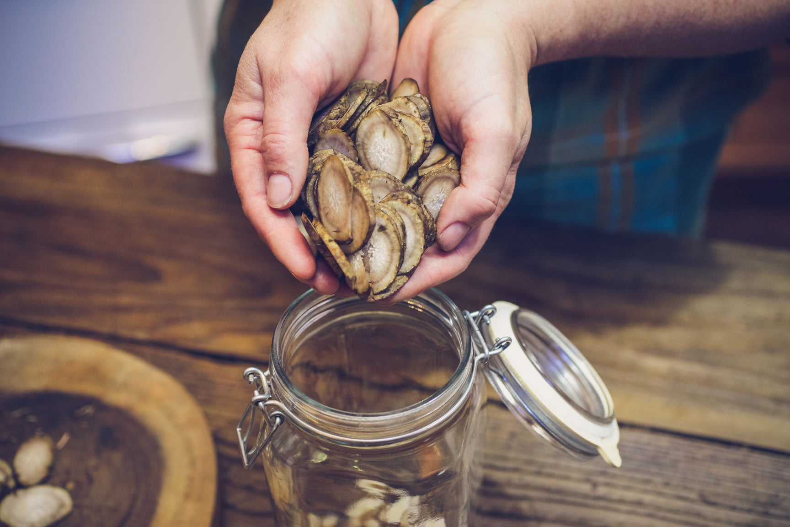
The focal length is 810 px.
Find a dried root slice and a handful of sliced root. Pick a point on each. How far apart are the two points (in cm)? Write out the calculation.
Dried root slice: at (382, 253), depth ≈ 36.9 cm
Handful of sliced root: at (376, 185), depth ≈ 38.4 cm
Difference in the image plane ≈ 3.3 cm
Depth difference = 38.4 - 36.9 = 1.5 cm
Straight-line distance = √(difference in the image plane² + depth difference²) = √(3.3² + 1.5²) = 3.6 cm
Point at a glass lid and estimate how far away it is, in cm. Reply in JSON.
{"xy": [552, 384], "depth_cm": 39.8}
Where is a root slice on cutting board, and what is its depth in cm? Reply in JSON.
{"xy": [34, 460], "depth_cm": 47.3}
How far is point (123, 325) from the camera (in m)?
0.57
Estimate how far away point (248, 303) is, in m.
0.59
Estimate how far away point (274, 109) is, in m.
0.40
